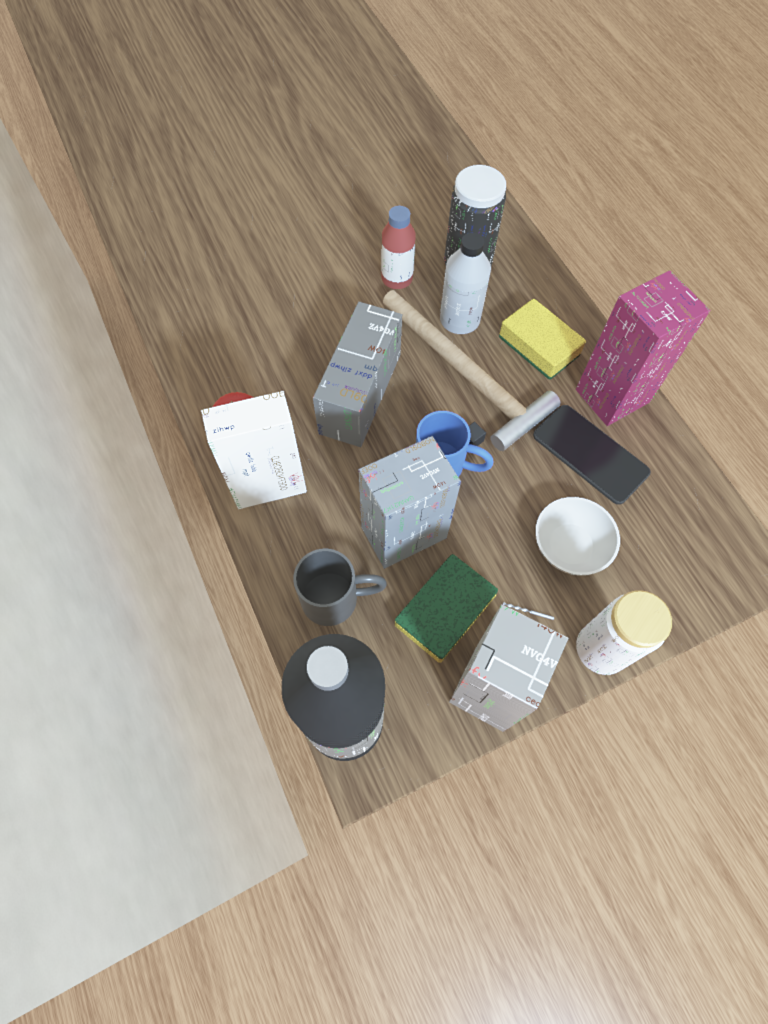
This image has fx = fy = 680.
> How far back from the lens is the bottle seen at (x=465, y=286)?
around 93cm
> For this image, determine the depth of the hammer seen at (x=477, y=377).
around 96cm
> How far into the scene is the box seen at (x=407, y=501), counting from the camera?
around 72cm
> Judging by depth only, is the spot at (x=409, y=321) nearer to the viewer than the spot at (x=378, y=698)?
no
> If you measured straight from the spot at (x=204, y=468) to the box seen at (x=407, y=501) with a ruler, what would you get?
around 34cm
> From the camera's point of view, is the spot at (x=351, y=295) more than 250cm away?
no
